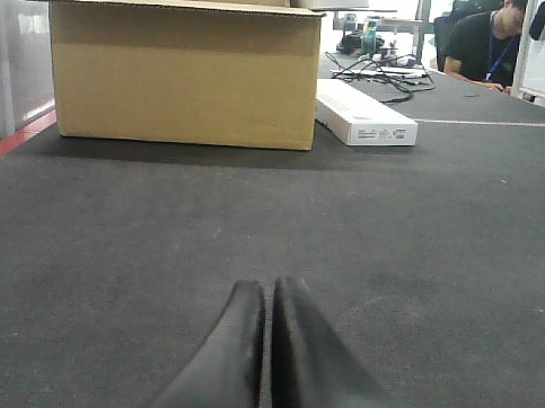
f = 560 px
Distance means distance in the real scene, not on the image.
What is the Euclidean distance between point [69, 234] and point [253, 143]? Reply in plain English.
My estimate is 17.4 inches.
Note to self: check how much farther point [7, 122] is from the camera than point [380, 214]. Reply in plain English.
That's about 12.7 inches.
Going by depth from the camera, is point [104, 44] the nearer one relative to point [532, 46]?
Yes
